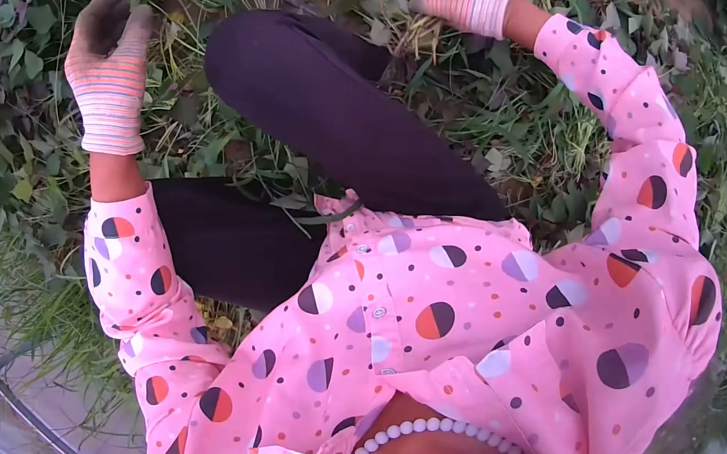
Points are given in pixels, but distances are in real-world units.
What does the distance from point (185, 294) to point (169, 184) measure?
18.0 centimetres

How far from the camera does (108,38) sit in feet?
0.706

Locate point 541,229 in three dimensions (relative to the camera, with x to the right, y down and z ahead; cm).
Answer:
(41.1, 1.3, 70.7)

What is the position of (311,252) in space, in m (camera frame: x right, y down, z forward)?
(-0.080, 0.040, 0.526)

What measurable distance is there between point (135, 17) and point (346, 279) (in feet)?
0.966

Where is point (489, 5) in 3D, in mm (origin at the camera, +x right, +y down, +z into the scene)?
(171, -265, 338)

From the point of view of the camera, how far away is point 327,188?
0.657 metres

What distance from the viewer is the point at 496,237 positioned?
0.293 m

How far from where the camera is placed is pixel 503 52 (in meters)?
0.539

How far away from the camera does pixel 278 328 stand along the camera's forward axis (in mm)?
302

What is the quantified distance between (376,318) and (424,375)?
10.1 cm

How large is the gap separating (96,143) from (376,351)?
0.276 metres

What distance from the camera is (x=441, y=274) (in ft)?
0.907

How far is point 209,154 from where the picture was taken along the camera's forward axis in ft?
1.885

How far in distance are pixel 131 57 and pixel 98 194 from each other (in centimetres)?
12.3

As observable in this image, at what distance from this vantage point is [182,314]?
1.037ft

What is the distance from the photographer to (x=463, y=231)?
30.7 centimetres
